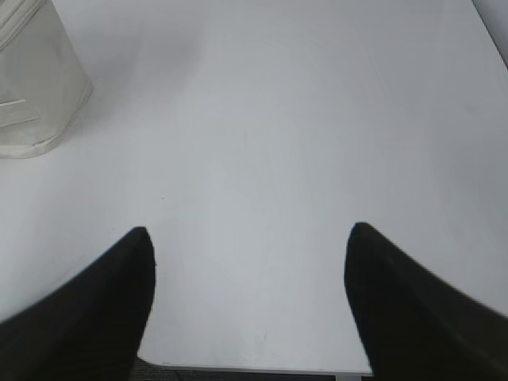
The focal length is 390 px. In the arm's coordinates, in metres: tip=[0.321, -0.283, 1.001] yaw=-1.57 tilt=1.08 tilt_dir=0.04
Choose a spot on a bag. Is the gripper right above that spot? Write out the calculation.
Bag: pixel (36, 87)
Where the gripper would land: (268, 369)
Offset right in the image ≈ -0.179 m
Offset up in the image ≈ 0.202 m
Image right, in the arm's axes = (cos(yaw), sin(yaw)) = (cos(-1.57), sin(-1.57)) = (0.001, -1.000)
Image up, in the arm's axes = (-sin(yaw), cos(yaw)) = (1.000, 0.001)
Move = offset right × image right + offset up × image up = -0.179 × (0.001, -1.000) + 0.202 × (1.000, 0.001) = (0.202, 0.179) m
Target = tip + move = (0.321, -0.283) + (0.202, 0.179) = (0.523, -0.104) m
Length of the move = √(0.202² + 0.179²) = 0.270 m
Lined up (within 0.02 m)? 0.270 ≥ 0.02, so no
